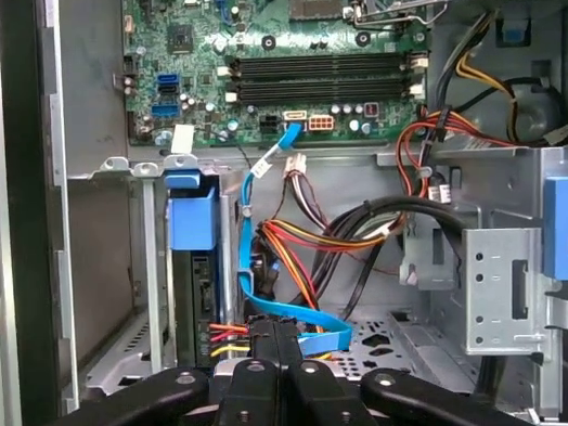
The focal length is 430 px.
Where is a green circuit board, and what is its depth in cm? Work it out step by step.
Location: (191, 36)
Edge pixels: (124, 31), (427, 31)
Size in pixels = 427 − 124 = 303 px
True size ≈ 24.6 cm
Depth = focal length × true size ÷ size in pixels = 430 × 24.6 ÷ 303 = 34.9 cm
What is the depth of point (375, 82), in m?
0.340
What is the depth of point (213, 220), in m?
0.221
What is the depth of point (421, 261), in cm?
30.7
